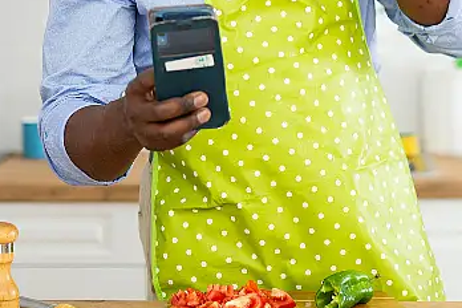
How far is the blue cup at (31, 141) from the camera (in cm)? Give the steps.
Endpoints: (27, 118), (35, 159)
Physical size ≈ 10.8 cm
Size in the image = √((35 - 27)² + (159 - 118)²) = 42 px
Focal length ≈ 1280 px
Distance = focal length · physical size / size in the image = 1280 · 10.8 / 42 = 329.1 cm
